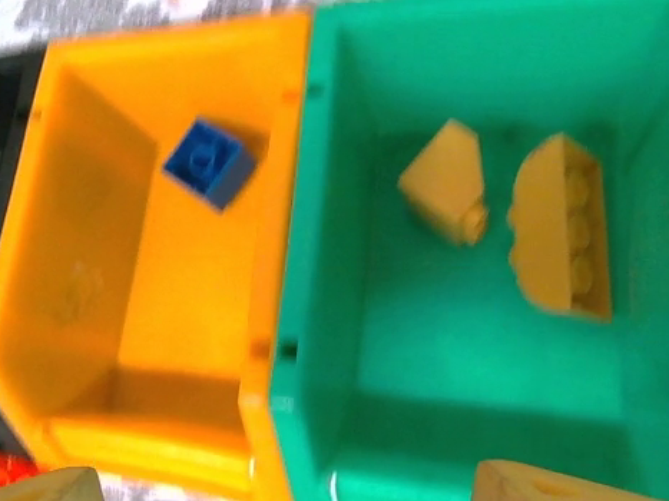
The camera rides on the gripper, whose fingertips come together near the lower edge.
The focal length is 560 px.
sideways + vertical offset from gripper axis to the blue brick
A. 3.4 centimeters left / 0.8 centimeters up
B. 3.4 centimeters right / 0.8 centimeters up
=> A. 3.4 centimeters left / 0.8 centimeters up
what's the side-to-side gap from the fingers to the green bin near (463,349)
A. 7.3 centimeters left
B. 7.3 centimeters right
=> B. 7.3 centimeters right
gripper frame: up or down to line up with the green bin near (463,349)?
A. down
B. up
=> A. down
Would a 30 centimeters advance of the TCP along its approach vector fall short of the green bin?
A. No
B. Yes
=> A. No
